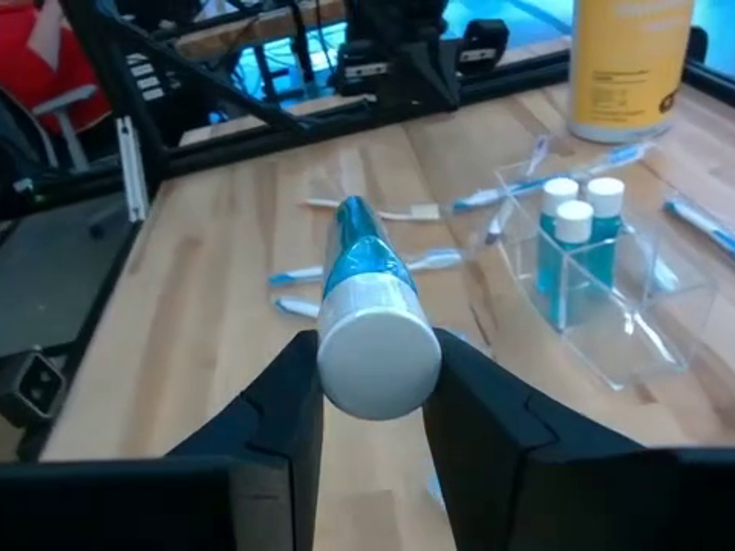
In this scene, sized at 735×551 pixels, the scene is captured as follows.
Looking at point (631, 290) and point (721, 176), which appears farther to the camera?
point (721, 176)

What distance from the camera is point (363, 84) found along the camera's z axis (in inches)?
23.99

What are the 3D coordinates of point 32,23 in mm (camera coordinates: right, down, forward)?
(-1180, -890, 1657)

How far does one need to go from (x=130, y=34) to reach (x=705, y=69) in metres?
0.72

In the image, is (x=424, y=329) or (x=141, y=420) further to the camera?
(x=141, y=420)

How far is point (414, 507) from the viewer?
12.23 inches

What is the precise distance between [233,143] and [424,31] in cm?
34.6

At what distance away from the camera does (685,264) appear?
1.366 ft

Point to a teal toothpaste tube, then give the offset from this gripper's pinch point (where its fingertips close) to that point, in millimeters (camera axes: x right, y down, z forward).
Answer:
(366, 306), offset (-3, -12, -21)

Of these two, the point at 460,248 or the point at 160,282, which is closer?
the point at 460,248

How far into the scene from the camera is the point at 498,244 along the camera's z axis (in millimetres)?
481

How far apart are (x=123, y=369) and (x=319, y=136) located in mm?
440

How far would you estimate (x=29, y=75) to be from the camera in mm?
1732

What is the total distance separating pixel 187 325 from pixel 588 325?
352 mm

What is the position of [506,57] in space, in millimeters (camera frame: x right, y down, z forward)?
(217, -345, 797)

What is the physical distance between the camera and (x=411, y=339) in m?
0.09

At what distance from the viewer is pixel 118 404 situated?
1.348 ft

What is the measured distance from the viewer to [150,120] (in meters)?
0.69
